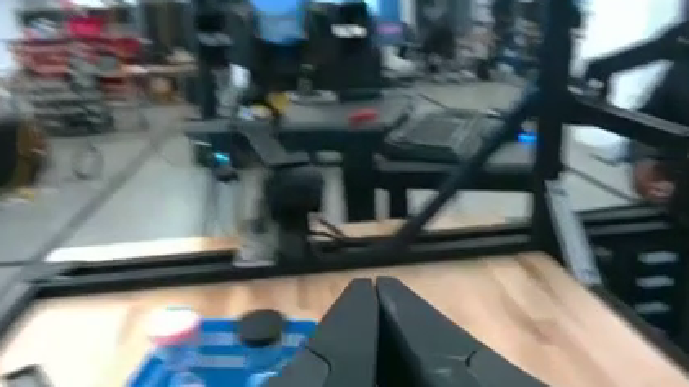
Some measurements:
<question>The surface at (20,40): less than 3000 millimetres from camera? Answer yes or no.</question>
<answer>no</answer>
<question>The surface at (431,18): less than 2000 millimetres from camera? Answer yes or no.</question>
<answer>no</answer>
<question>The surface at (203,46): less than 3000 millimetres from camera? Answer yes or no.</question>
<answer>yes</answer>
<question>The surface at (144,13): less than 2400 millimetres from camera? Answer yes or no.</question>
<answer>no</answer>
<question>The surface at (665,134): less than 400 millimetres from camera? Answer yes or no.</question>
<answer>no</answer>
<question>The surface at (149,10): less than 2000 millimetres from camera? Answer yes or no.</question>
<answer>no</answer>
